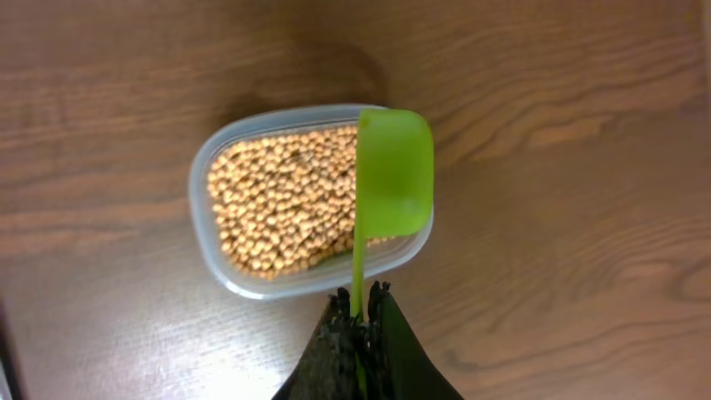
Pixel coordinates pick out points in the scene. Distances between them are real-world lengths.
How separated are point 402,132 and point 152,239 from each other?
24.5 cm

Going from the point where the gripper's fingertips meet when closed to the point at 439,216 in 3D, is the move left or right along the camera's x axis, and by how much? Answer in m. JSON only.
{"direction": "right", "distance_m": 0.084}

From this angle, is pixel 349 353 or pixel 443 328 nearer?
pixel 349 353

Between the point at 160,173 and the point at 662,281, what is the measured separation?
0.565 metres

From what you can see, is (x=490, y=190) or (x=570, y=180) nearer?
(x=490, y=190)

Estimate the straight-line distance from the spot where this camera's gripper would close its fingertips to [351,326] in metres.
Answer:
0.014

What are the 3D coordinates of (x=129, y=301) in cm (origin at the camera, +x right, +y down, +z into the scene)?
(-17.2, 8.0, 27.6)

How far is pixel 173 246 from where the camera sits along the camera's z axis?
283mm

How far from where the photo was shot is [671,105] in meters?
0.423

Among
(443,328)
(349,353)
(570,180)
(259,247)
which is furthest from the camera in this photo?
(570,180)

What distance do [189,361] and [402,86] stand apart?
297mm

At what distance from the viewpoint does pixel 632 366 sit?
43.1cm

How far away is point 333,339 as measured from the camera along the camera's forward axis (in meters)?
0.077

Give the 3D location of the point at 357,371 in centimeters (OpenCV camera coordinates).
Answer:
(0.1, 3.2, 6.5)

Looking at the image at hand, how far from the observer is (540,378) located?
0.393m

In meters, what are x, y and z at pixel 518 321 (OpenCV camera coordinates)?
(0.176, 0.131, 0.380)

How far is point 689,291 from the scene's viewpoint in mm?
451

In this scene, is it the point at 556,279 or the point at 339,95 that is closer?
the point at 339,95

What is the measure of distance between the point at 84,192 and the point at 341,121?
19.7cm

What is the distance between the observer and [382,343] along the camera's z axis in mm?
70

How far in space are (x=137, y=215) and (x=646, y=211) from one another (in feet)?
1.749

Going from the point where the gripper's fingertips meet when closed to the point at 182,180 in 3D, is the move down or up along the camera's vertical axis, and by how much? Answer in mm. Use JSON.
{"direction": "up", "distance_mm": 49}

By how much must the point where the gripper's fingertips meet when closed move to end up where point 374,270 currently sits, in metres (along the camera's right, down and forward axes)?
(0.016, 0.016, 0.161)

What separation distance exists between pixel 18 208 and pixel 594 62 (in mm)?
542

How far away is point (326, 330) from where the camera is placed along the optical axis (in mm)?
81

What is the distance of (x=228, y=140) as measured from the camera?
0.226 m

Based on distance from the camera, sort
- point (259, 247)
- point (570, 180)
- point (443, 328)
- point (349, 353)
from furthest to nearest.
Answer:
point (570, 180) → point (443, 328) → point (259, 247) → point (349, 353)
